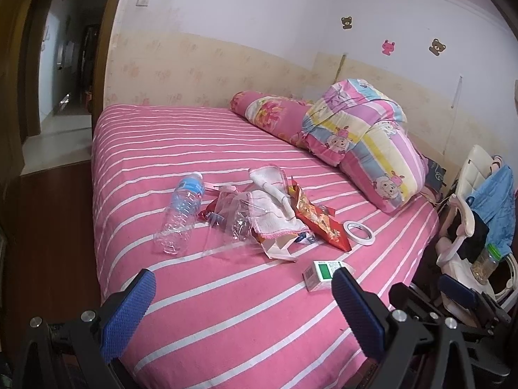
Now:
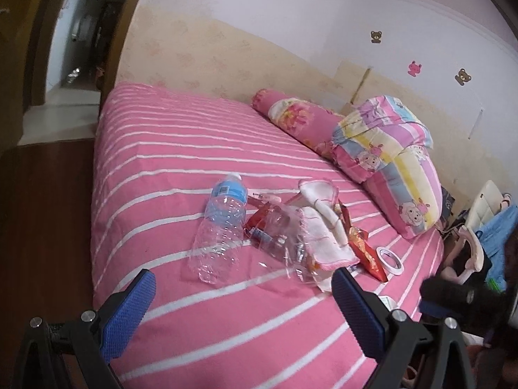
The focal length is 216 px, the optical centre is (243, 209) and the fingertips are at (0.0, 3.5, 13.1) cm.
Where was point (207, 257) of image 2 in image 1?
[171, 236]
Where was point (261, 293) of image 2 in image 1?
[213, 260]
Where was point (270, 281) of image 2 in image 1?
[223, 252]
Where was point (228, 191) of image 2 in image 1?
[185, 185]
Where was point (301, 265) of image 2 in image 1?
[251, 238]
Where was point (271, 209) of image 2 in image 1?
[224, 195]
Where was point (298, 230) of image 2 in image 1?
[240, 207]
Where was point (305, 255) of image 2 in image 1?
[250, 228]
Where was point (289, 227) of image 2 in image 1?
[231, 205]
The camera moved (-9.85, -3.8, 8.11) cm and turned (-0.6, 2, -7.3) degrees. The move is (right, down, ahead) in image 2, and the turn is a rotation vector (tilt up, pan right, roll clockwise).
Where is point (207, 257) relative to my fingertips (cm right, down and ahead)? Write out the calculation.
Match in image 1: (171, 236)
Lens distortion: too large to triangulate
Depth by eye ≈ 29.1 cm
Right of the camera = (x − centre x) × depth ÷ focal length = (207 − 243) × 29.1 ÷ 216 = -4.9 cm
Down from the camera = (y − centre y) × depth ÷ focal length = (257 − 209) × 29.1 ÷ 216 = 6.5 cm
From the fingertips = (right, down, depth) − fingertips = (-4.9, 6.5, 29.1) − (0.0, 3.5, 13.1) = (-4.9, 3.0, 16.0) cm
Between the fingers? no
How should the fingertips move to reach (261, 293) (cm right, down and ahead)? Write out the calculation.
Match in image 1: (213, 260)
Lens distortion: small
With the camera's turn undone = (213, 260) rotated by (0.6, -2, 7.3) degrees = (199, 253)
Shift in x = 199 − 261 = -62 px
Pixels from centre = 199 − 243 = -44 px
Depth = (focal length × move right − pixels from centre × move ahead) ÷ shift = (216 × (-9.85) − (-44) × 8.11) ÷ (-62) = (-2127.6 − (-356.84)) ÷ (-62) = -1770.76 ÷ (-62) = 28.6 cm
Right of the camera ≈ 2.5 cm
Down from the camera ≈ 11.6 cm
From the fingertips = (right, down, depth) − fingertips = (2.5, 11.6, 28.6) − (0.0, 3.5, 13.1) = (2.5, 8.1, 15.5) cm
Between the fingers? no
